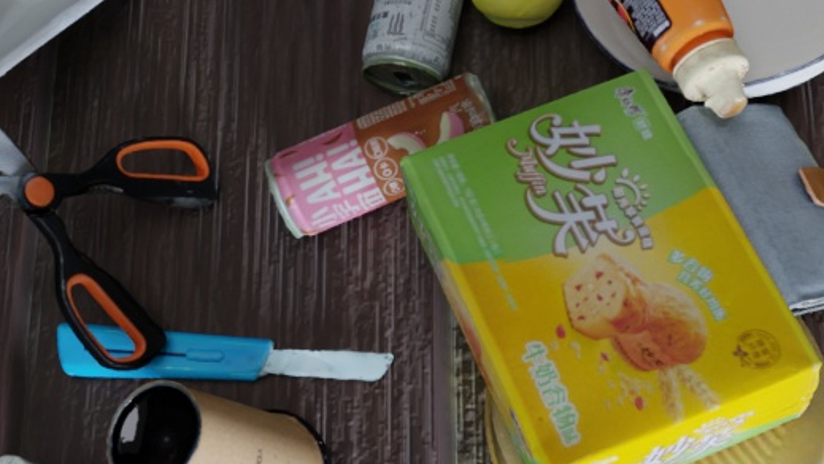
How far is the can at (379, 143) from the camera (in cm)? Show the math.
Edges: (274, 205), (493, 111)
Real span across the line of sight ~ 15.2 cm
Span in the image = sqrt((493 - 274)**2 + (205 - 111)**2) = 238 px
Focal length ~ 1460 px
Depth = focal length * real span / span in the image = 1460 * 15.2 / 238 = 93.2 cm
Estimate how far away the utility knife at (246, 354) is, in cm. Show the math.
Edges: (56, 350), (389, 367)
Real span across the line of sight ~ 21.2 cm
Span in the image = sqrt((389 - 56)**2 + (367 - 350)**2) = 333 px
Depth = focal length * real span / span in the image = 1460 * 21.2 / 333 = 92.9 cm
